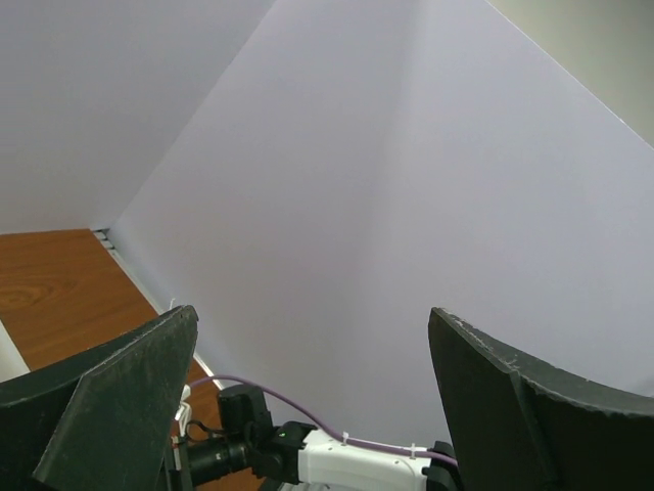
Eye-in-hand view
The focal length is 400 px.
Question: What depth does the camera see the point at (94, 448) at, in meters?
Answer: 0.083 meters.

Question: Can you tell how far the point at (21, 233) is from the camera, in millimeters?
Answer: 798 millimeters.

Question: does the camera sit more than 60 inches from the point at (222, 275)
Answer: No.

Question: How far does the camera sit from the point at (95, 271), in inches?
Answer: 34.3 inches.

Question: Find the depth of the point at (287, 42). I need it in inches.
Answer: 32.6 inches.

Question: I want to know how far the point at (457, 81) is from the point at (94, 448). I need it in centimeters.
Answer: 79.0 centimeters.

